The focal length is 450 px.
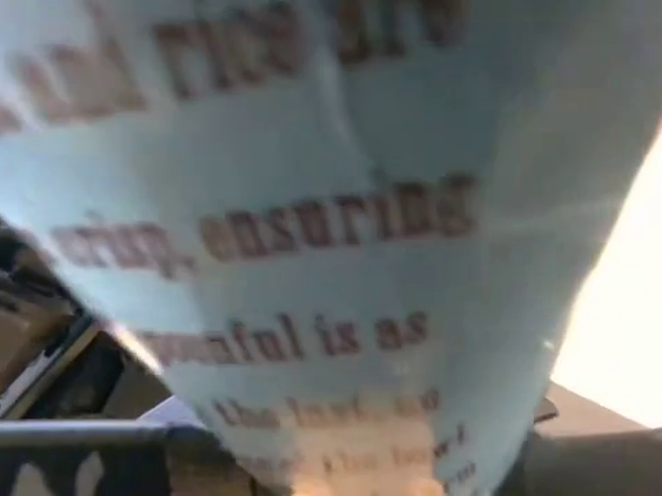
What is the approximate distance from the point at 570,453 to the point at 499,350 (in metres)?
0.01

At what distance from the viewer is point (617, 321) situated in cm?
16.0

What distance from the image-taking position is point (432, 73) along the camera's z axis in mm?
38

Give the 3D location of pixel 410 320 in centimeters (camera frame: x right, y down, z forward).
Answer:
(0.9, 0.8, 4.9)

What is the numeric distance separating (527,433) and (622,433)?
0.054 ft

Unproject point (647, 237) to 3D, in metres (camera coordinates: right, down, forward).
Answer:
(0.120, -0.004, 0.172)

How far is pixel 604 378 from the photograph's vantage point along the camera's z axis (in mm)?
150

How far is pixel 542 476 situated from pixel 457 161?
0.138ft

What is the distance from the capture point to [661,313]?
0.15 metres

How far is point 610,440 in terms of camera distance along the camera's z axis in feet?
0.15

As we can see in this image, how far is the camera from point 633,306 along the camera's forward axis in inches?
6.29

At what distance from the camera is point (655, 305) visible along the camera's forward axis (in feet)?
0.52

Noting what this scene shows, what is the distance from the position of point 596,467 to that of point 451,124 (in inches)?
1.52

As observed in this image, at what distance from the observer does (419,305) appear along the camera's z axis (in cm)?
4.8

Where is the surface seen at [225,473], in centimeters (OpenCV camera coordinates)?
(-1.2, 2.6, 5.1)

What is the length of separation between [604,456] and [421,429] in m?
0.02

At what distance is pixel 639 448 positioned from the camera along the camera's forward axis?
0.136ft

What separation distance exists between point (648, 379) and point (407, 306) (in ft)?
0.46
